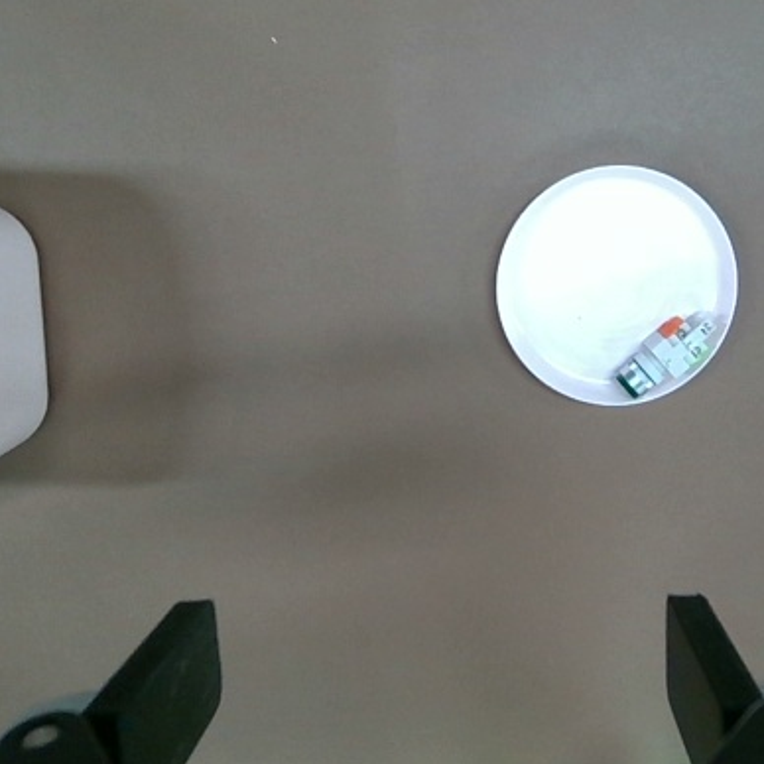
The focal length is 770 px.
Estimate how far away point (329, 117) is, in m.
0.584
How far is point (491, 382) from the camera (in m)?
0.614
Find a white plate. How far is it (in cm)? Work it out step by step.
Location: (617, 251)
Endpoints: (497, 285), (735, 285)
Apparent size = 735 − 497 = 238 px
Real size ≈ 18.5 cm
Distance from the camera = focal length × real size ÷ apparent size = 770 × 18.5 ÷ 238 = 59.9 cm
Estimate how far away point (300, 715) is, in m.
0.662
